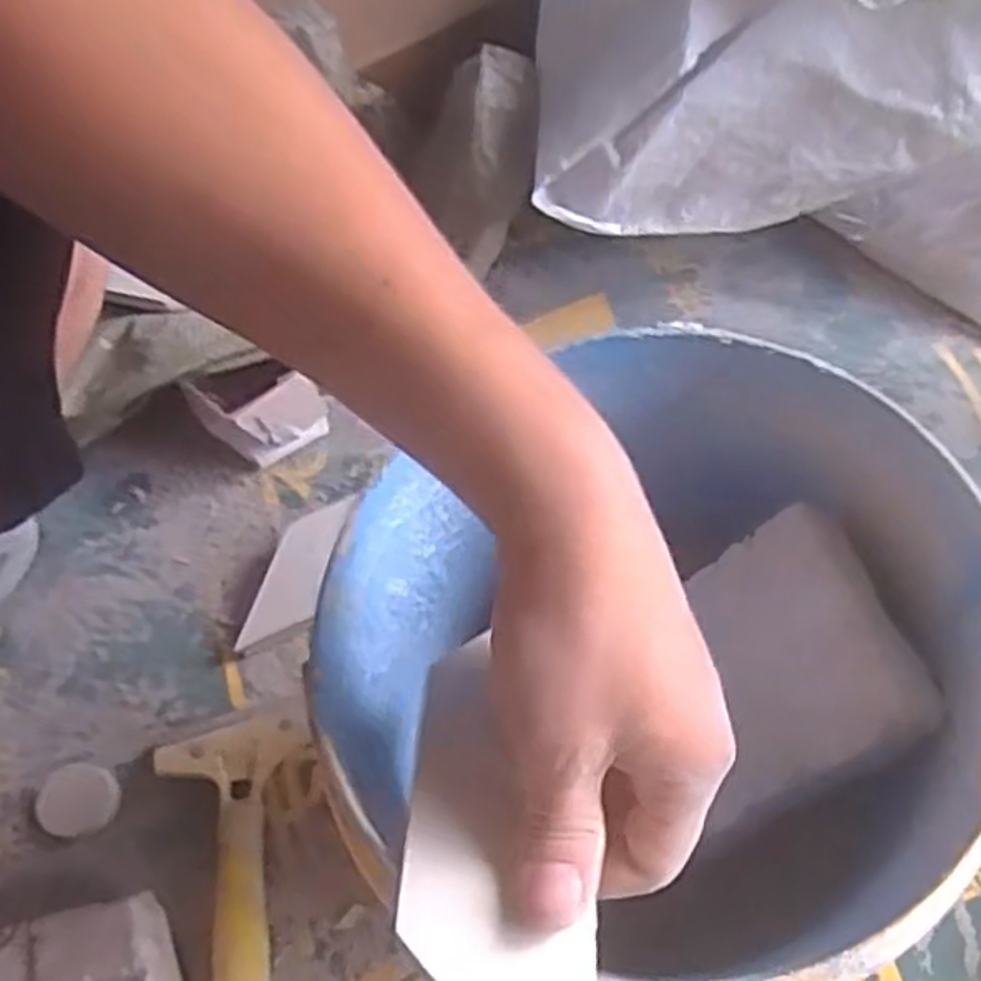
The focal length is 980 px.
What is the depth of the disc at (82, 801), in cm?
54.5
